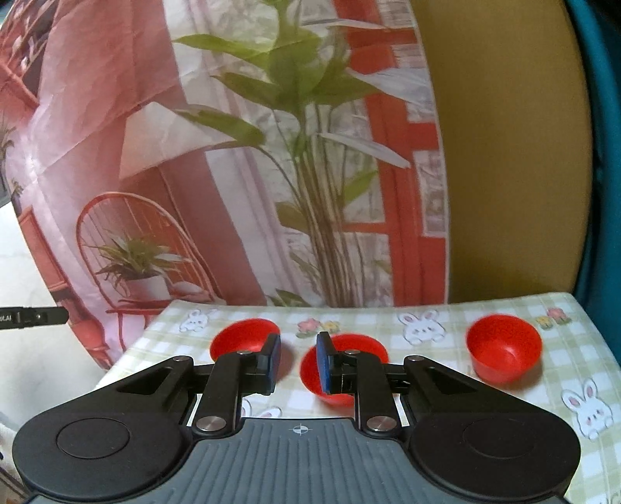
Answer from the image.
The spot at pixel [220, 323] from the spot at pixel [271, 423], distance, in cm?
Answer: My estimate is 57.5 cm.
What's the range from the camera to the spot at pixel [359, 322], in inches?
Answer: About 20.3 in from the camera.
